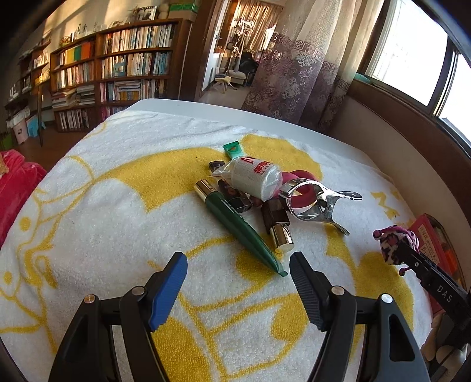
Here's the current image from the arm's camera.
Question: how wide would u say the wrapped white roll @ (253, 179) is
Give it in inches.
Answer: Roughly 1.4 inches

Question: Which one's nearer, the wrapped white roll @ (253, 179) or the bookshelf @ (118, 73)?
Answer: The wrapped white roll

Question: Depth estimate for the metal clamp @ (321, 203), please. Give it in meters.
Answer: Roughly 0.177 meters

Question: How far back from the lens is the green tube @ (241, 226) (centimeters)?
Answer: Roughly 15.4 centimeters

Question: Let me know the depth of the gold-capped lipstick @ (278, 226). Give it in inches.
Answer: Roughly 6.6 inches

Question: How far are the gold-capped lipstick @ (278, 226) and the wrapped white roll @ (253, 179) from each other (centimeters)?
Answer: Roughly 5.0 centimeters

